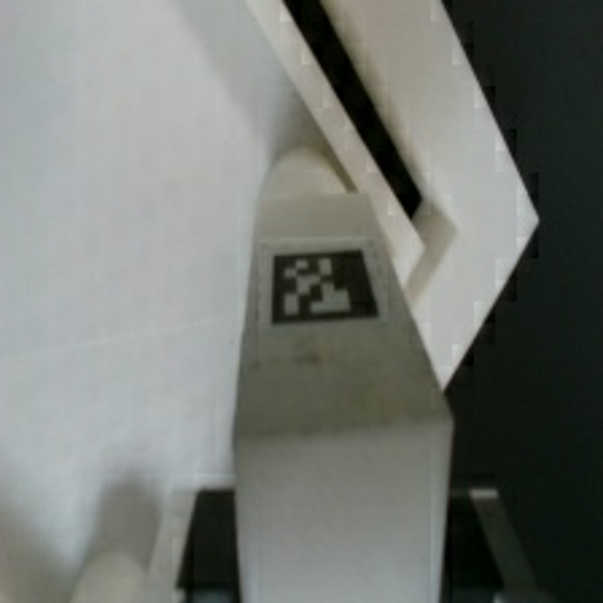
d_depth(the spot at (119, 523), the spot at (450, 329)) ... 2.5 cm
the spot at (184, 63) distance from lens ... 14.1 cm
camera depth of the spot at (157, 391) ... 15.9 cm
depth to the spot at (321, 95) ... 12.9 cm
